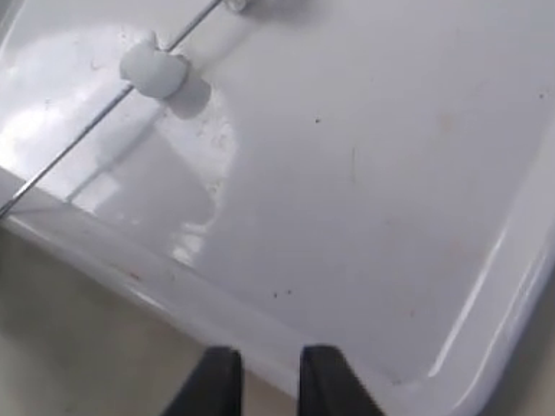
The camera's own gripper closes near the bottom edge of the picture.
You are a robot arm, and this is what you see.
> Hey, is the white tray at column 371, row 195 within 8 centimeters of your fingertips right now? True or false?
false
